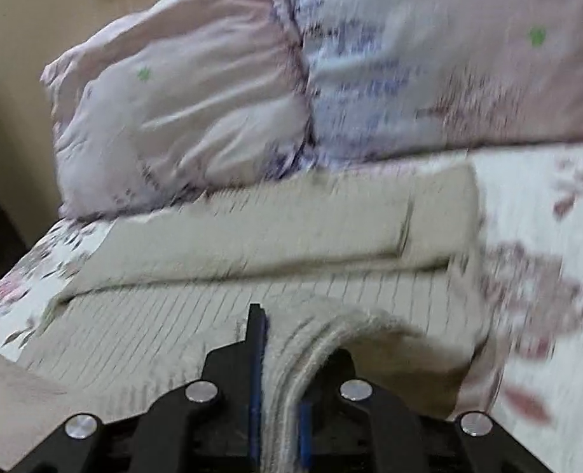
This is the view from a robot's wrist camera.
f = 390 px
Could you check which is nearer to the camera, the spot at pixel (32, 244) or the spot at pixel (276, 103)?
spot at pixel (276, 103)
Looking at this photo, would you say the spot at pixel (315, 101) is nearer to the camera than the spot at pixel (407, 428)? Return a boolean.
false
Give the depth of the spot at pixel (71, 357) relative to the camera. Give it in inches. No need to be exact. Number only.
13
how far away is the spot at pixel (361, 465) from the spot at pixel (32, 244)
Give it in inches. No need to be exact. Number only.
48
